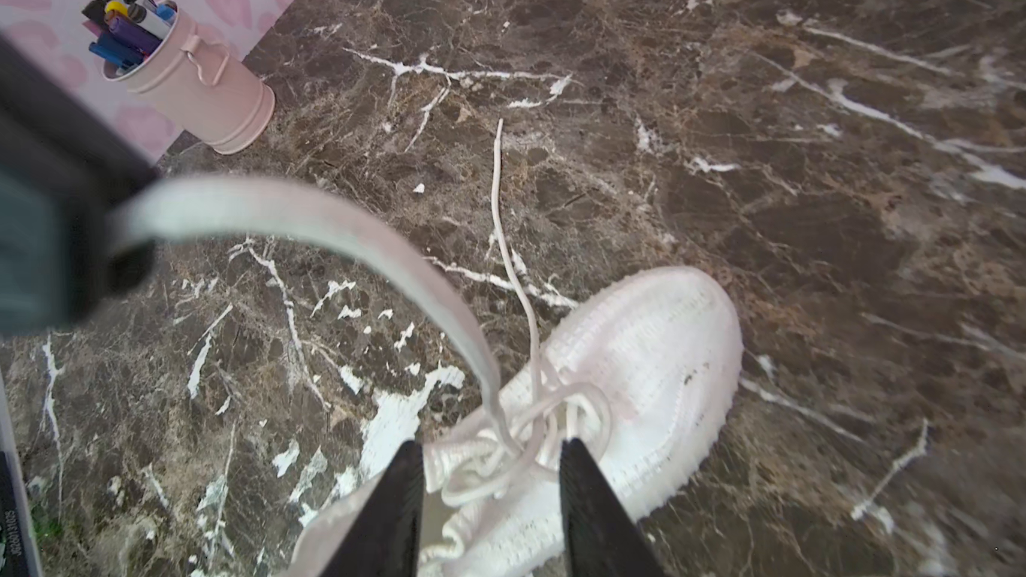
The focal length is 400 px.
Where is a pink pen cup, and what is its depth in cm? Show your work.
Position in the image: (198, 84)
Endpoints: (169, 119), (218, 43)
Apparent size = sqrt((218 - 169)^2 + (119 - 43)^2) = 90 px
Physical size: about 8.6 cm
Depth = focal length * physical size / apparent size = 400 * 8.6 / 90 = 38.2 cm
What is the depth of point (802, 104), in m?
0.262
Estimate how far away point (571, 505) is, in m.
0.078
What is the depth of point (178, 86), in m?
0.379
